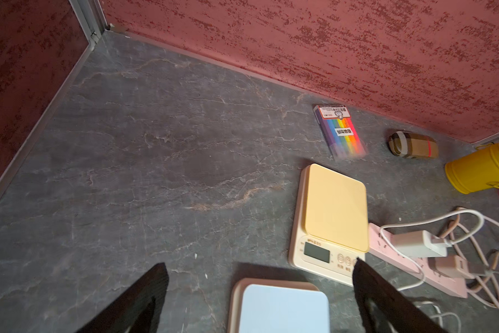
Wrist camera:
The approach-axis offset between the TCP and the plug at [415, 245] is one hundred fifty-five millimetres.
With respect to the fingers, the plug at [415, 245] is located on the right.
